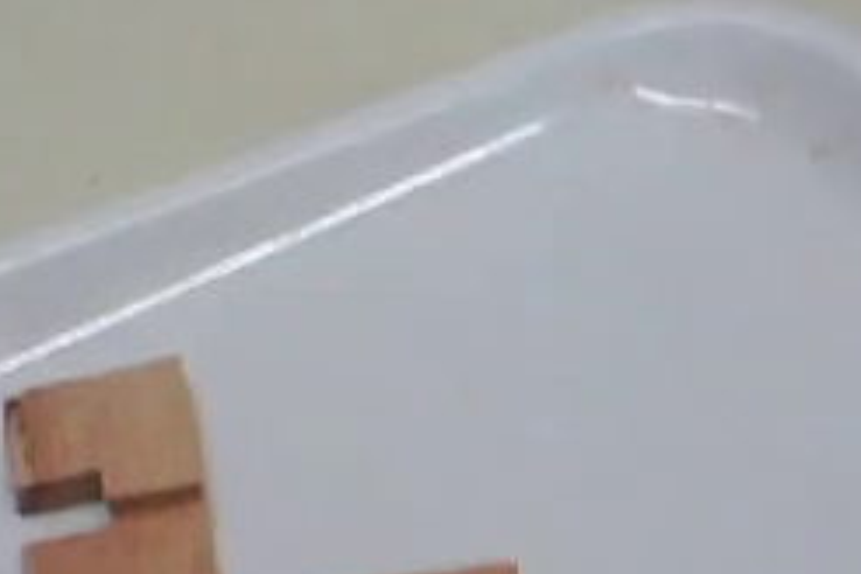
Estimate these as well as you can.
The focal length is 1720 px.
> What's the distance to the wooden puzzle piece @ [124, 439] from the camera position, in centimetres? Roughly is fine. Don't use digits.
Twenty-three centimetres
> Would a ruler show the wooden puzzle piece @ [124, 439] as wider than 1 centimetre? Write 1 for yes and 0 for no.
1
